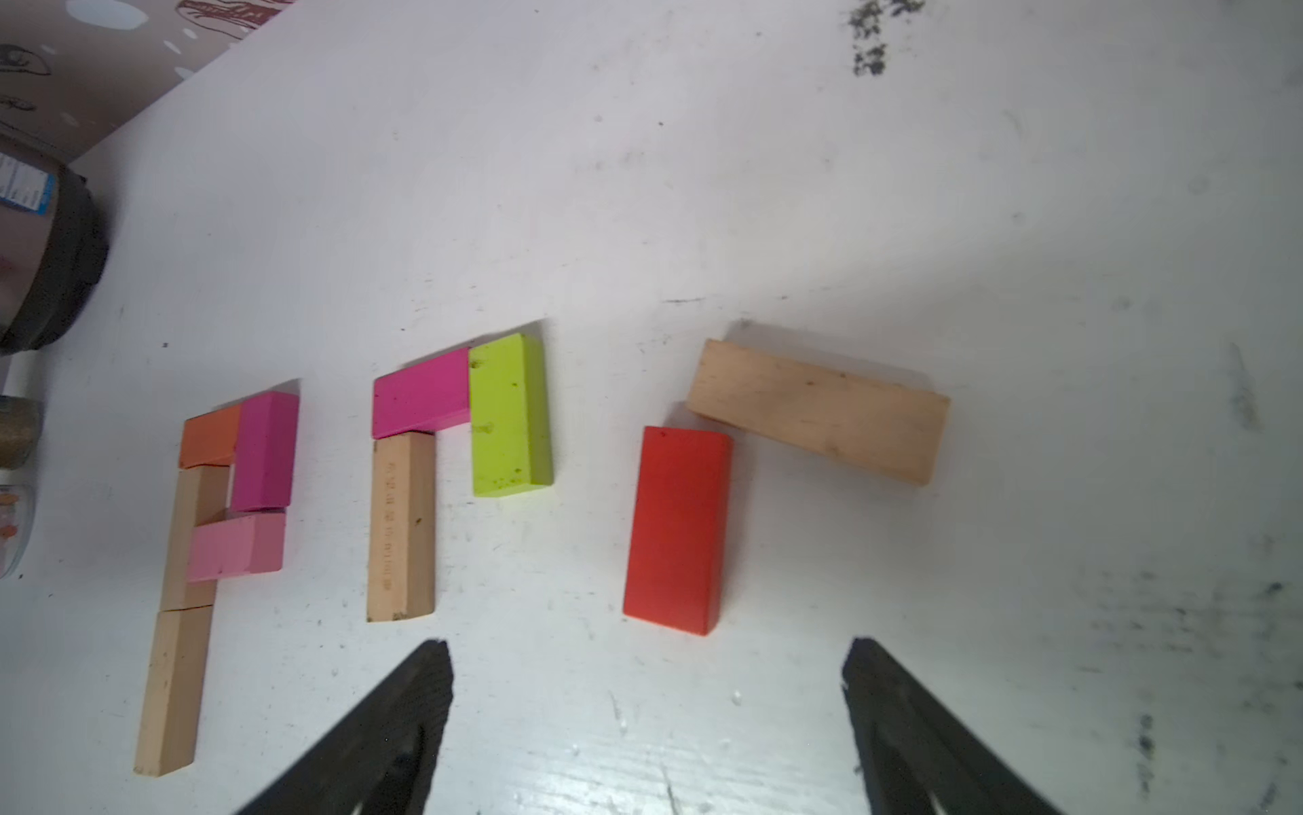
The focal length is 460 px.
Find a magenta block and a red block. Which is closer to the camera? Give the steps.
Magenta block: pixel (423, 394), depth ≈ 20.9 cm
Red block: pixel (681, 513), depth ≈ 15.2 cm
Comparison: 15.2 < 20.9
Closer to the camera: red block
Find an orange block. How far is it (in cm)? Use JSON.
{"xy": [210, 431], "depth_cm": 27.3}
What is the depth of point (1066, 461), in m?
0.13
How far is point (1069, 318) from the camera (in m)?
0.13
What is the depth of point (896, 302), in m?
0.15
